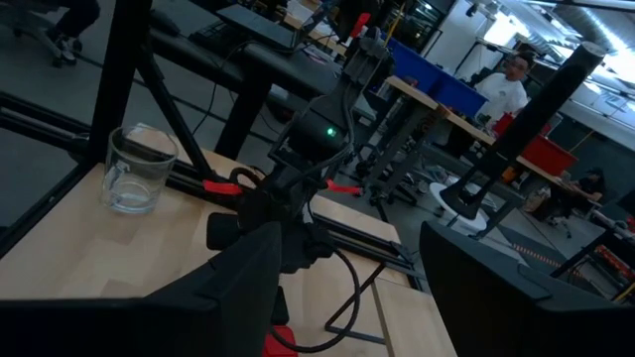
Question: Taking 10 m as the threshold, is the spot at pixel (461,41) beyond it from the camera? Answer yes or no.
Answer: No

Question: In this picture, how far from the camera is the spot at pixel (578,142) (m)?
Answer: About 4.96 m

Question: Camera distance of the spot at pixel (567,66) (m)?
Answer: About 1.50 m

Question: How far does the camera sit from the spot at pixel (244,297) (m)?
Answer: About 0.07 m

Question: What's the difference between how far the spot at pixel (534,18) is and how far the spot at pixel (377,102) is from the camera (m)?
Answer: About 1.92 m

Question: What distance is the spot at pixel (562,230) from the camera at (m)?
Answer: About 5.16 m

